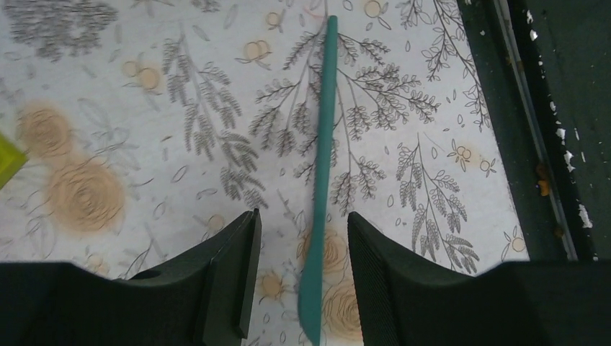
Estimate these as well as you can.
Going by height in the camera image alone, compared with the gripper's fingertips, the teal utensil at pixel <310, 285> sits lower.
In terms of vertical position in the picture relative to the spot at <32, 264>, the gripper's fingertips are further up.
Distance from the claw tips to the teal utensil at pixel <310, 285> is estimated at 6 centimetres.
